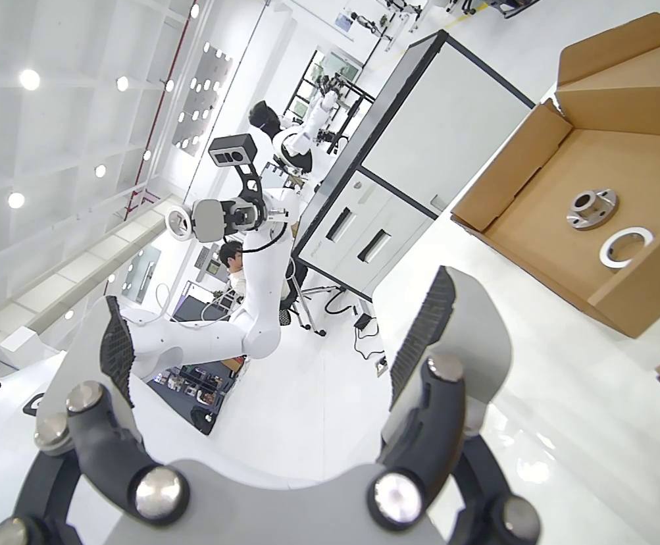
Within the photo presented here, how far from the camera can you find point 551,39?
206.5 cm

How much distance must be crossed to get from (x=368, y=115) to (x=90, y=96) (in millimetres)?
4914

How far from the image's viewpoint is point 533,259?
1.526 ft

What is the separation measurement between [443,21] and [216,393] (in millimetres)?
5736

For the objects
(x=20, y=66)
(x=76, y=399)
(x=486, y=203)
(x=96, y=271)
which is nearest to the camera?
(x=76, y=399)

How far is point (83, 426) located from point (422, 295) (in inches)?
25.07

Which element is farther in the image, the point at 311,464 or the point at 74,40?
the point at 74,40

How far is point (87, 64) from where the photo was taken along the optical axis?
3650 millimetres

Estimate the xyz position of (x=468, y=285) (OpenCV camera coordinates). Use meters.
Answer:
(0.039, 0.004, 0.096)

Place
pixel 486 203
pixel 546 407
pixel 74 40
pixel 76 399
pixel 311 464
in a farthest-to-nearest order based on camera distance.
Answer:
pixel 74 40 → pixel 311 464 → pixel 486 203 → pixel 546 407 → pixel 76 399

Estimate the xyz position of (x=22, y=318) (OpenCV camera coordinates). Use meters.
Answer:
(-4.580, 0.689, 3.973)

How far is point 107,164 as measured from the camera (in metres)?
4.927

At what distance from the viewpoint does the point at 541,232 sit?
47.4 centimetres

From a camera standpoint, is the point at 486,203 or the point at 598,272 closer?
the point at 598,272

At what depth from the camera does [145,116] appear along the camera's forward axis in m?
5.322

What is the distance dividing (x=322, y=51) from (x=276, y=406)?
18.689 ft

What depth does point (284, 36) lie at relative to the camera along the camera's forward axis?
17.554 feet

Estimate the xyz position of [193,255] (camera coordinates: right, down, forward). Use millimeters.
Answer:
(-2624, -321, 5651)

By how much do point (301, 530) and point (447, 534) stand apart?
406mm

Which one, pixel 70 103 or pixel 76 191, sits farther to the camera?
pixel 76 191

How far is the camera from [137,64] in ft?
14.806

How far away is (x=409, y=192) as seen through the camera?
976mm

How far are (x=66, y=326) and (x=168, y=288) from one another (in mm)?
1897
